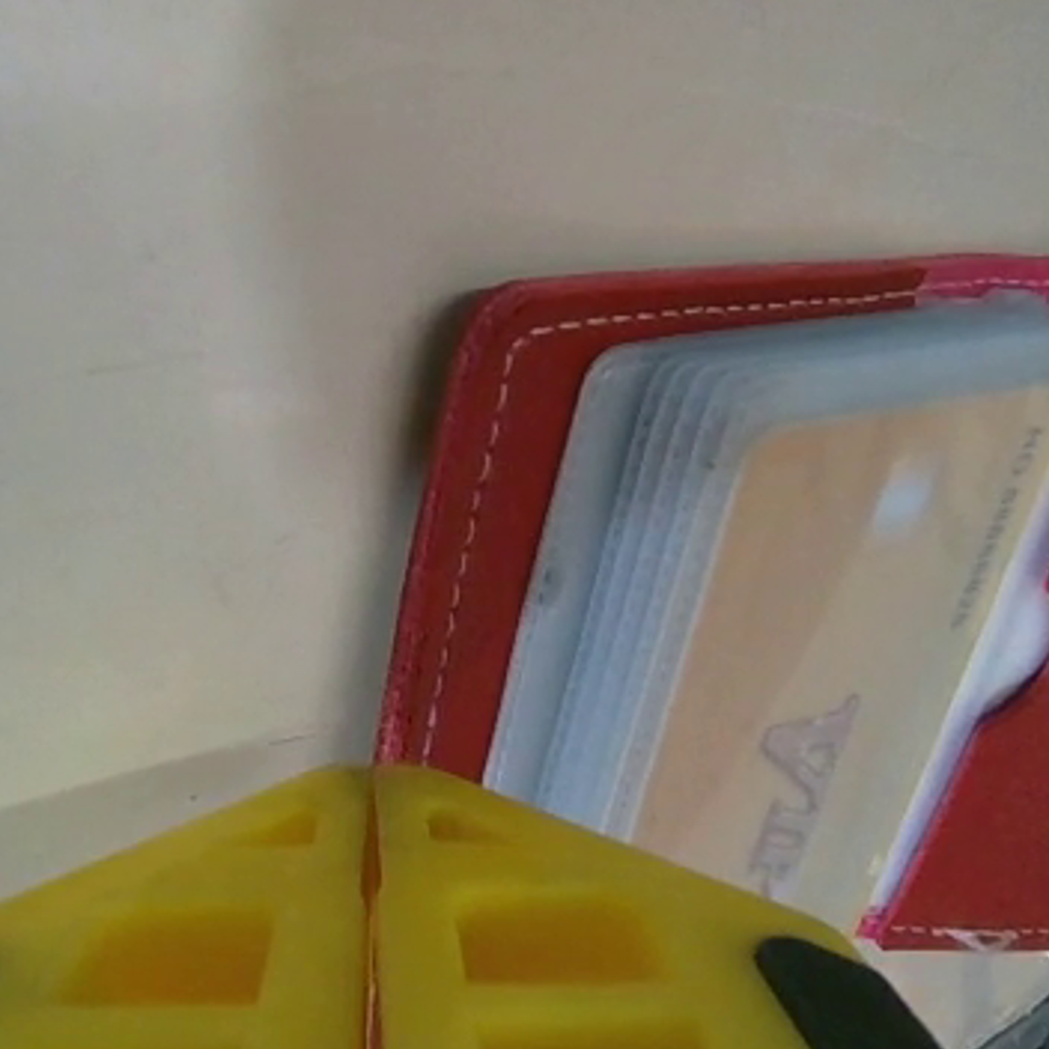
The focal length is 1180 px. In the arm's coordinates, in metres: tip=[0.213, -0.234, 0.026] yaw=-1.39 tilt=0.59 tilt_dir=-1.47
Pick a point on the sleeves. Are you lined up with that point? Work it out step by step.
Sleeves: at (588, 570)
Where the gripper would land: (310, 751)
Error right in the image ≈ 0.022 m
Error up in the image ≈ 0.015 m
Image right, in the arm's axes = (cos(yaw), sin(yaw)) = (cos(-1.39), sin(-1.39)) = (0.180, -0.984)
Image up, in the arm's axes = (-sin(yaw), cos(yaw)) = (0.984, 0.180)
Move = error right × image right + error up × image up = 0.022 × (0.180, -0.984) + 0.015 × (0.984, 0.180) = (0.019, -0.019) m
Goal = tip + move = (0.213, -0.234) + (0.019, -0.019) = (0.232, -0.253) m
Length of the move = √(0.019² + (-0.019)²) = 0.027 m
Lined up (within 0.02 m)? 0.027 ≥ 0.02, so no
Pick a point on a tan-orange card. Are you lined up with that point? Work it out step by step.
Tan-orange card: at (856, 600)
Where the gripper would land: (310, 751)
Error right in the image ≈ 0.052 m
Error up in the image ≈ 0.003 m
Image right, in the arm's axes = (cos(yaw), sin(yaw)) = (cos(-1.39), sin(-1.39)) = (0.180, -0.984)
Image up, in the arm's axes = (-sin(yaw), cos(yaw)) = (0.984, 0.180)
Move = error right × image right + error up × image up = 0.052 × (0.180, -0.984) + 0.003 × (0.984, 0.180) = (0.012, -0.051) m
Goal = tip + move = (0.213, -0.234) + (0.012, -0.051) = (0.225, -0.285) m
Length of the move = √(0.012² + (-0.051)²) = 0.052 m
Lined up (within 0.02 m)? 0.052 ≥ 0.02, so no
